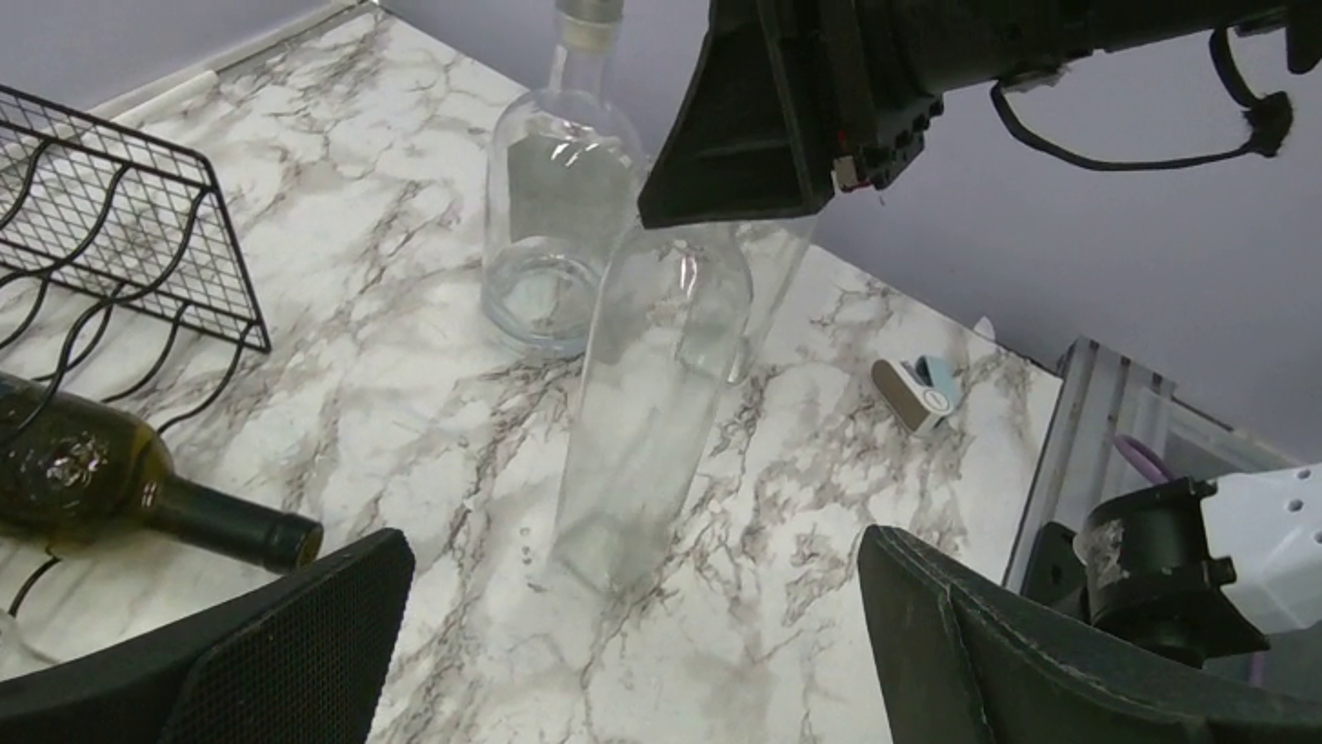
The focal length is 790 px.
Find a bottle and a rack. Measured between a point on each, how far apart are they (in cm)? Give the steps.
Bottle: at (66, 482), depth: about 34.7 cm
Rack: at (60, 217), depth: about 51.6 cm
Gap across the image: about 21.5 cm
Depth gap = 51.6 - 34.7 = 16.9 cm
Straight-line distance = sqrt(gap across the image^2 + depth gap^2) = sqrt(21.5^2 + 16.9^2) = 27.3 cm
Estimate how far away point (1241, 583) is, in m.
0.349
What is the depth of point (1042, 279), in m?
0.653
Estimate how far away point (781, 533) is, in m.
0.503
